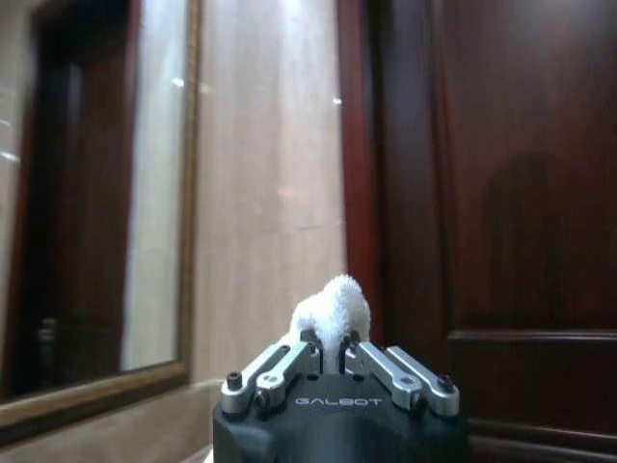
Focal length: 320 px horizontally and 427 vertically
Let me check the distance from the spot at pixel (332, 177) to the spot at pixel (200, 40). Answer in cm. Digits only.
45.1
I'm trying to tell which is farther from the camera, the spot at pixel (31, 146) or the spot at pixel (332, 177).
spot at pixel (31, 146)
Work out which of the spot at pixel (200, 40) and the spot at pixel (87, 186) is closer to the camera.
spot at pixel (200, 40)
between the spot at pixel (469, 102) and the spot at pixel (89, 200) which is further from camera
spot at pixel (89, 200)
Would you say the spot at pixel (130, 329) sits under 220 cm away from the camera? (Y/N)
Y
